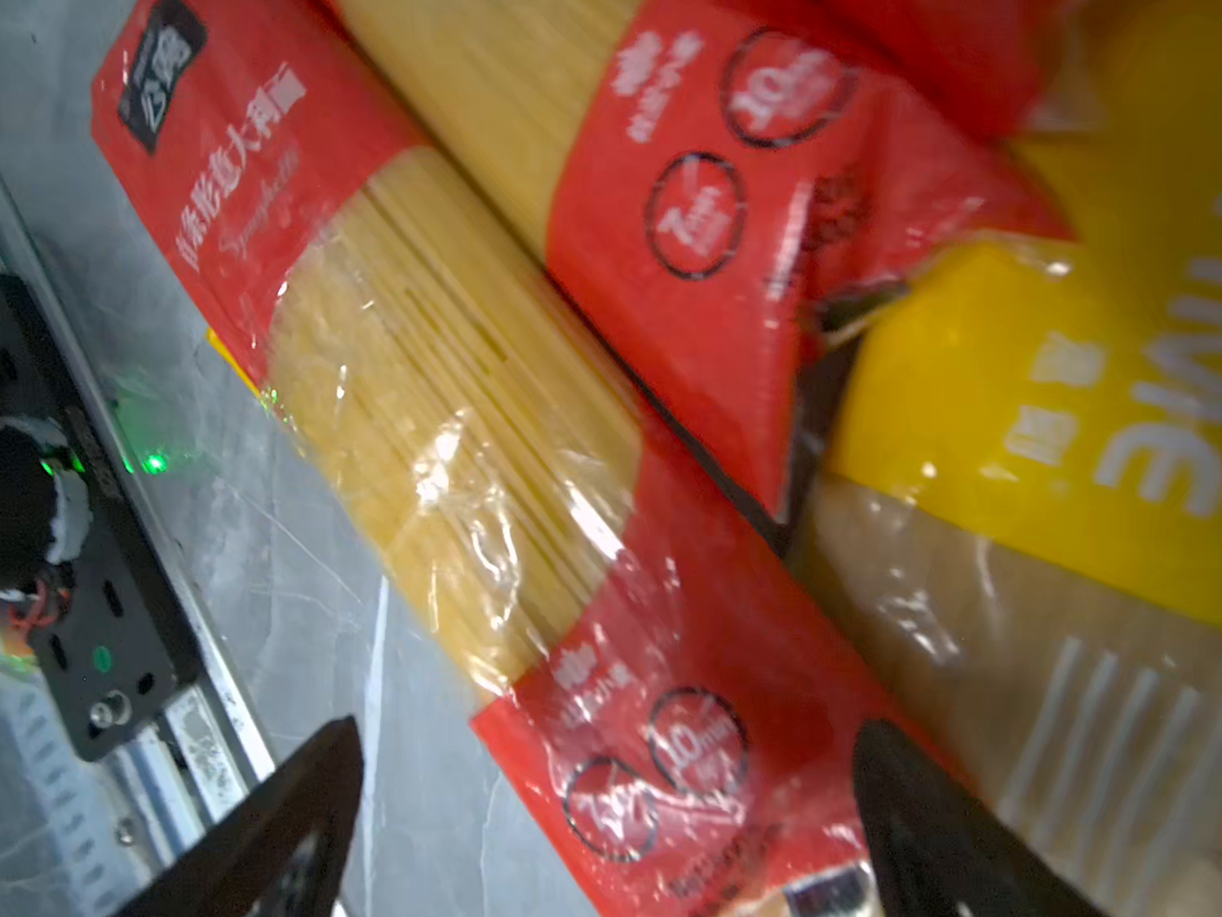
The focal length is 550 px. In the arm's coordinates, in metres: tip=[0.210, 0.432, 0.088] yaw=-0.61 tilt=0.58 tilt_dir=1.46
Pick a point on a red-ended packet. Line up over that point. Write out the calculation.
Red-ended packet: at (666, 728)
Spot straight below the gripper: (625, 695)
Error right in the image ≈ 0.009 m
Error up in the image ≈ -0.005 m
Image right, in the arm's axes = (cos(yaw), sin(yaw)) = (cos(-0.61), sin(-0.61)) = (0.820, -0.573)
Image up, in the arm's axes = (-sin(yaw), cos(yaw)) = (0.573, 0.820)
Move = error right × image right + error up × image up = 0.009 × (0.820, -0.573) + (-0.005) × (0.573, 0.820) = (0.005, -0.009) m
New position = tip + move = (0.210, 0.432) + (0.005, -0.009) = (0.215, 0.423) m
Distance to move = √(0.005² + (-0.009)²) = 0.010 m
Lined up to begin with (within 0.02 m)? 0.010 < 0.02, so yes
